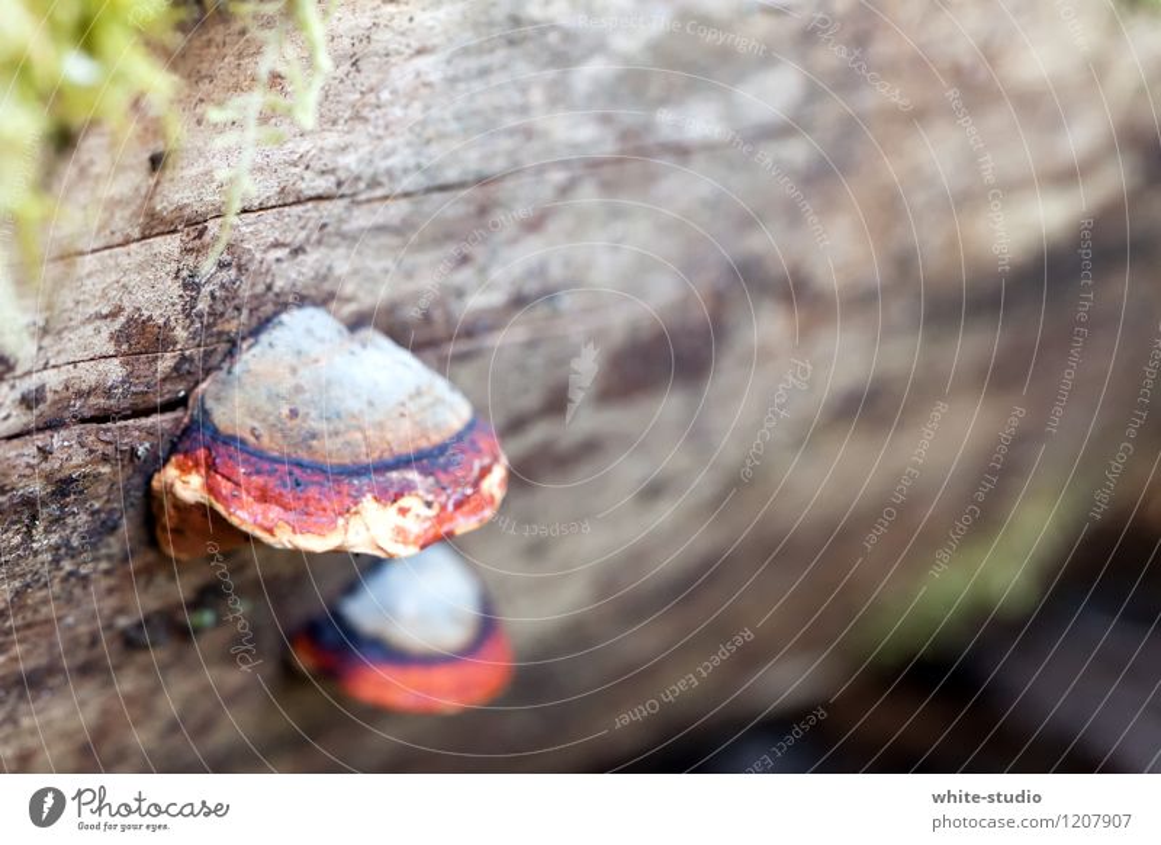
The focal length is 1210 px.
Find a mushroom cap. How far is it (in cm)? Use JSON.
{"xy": [328, 447], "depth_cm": 25.8}
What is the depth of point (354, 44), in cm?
26.7
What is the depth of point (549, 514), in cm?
30.3
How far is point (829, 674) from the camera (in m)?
0.330
